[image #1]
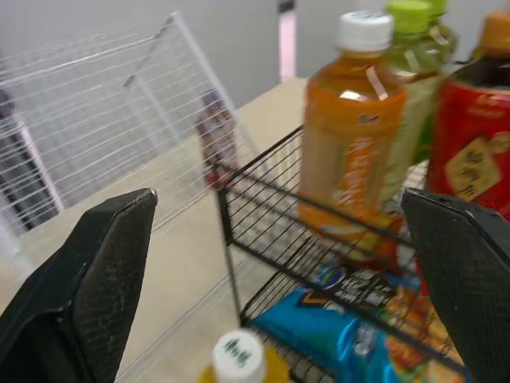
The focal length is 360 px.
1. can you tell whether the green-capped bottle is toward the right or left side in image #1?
right
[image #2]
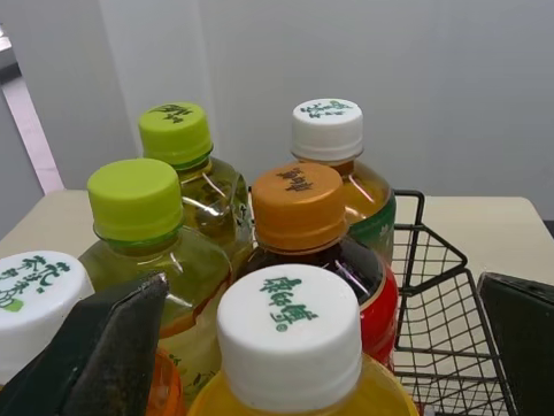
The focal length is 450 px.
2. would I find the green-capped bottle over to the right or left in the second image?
left
